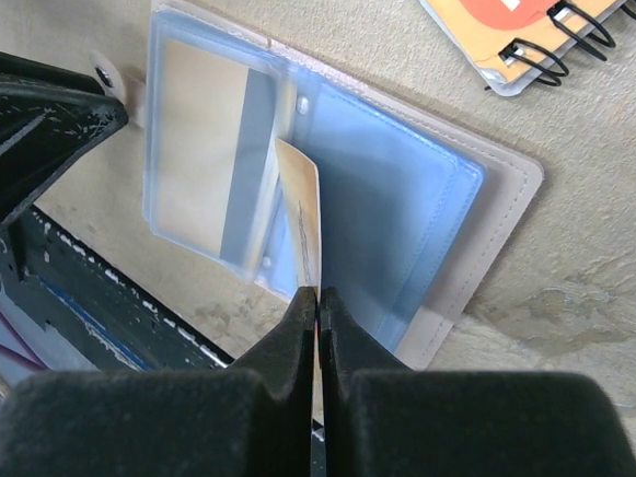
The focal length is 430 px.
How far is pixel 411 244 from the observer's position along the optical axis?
0.15 metres

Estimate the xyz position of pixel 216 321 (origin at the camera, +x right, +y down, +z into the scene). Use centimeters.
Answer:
(-5.7, 4.6, 24.1)

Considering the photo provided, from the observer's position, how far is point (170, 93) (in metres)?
0.19

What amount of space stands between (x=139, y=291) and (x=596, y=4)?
0.875 feet

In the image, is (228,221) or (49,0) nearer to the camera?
(228,221)

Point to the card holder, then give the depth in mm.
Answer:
(425, 211), 139 mm

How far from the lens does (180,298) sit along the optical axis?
25.3 cm

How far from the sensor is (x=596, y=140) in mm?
111

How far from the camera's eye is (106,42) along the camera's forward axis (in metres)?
0.20

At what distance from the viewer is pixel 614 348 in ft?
0.41

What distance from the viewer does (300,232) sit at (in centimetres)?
15.8

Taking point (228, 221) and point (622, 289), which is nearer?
point (622, 289)

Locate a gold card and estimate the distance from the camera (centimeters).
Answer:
(302, 217), 15.3 centimeters

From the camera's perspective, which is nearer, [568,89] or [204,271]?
[568,89]

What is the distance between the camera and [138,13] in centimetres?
18.6

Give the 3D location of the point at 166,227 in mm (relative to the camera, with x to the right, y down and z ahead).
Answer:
(-76, -6, 218)

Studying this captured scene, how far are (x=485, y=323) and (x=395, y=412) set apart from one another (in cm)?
12.7

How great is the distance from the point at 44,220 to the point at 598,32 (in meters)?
0.34

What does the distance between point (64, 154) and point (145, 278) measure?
10.0 centimetres
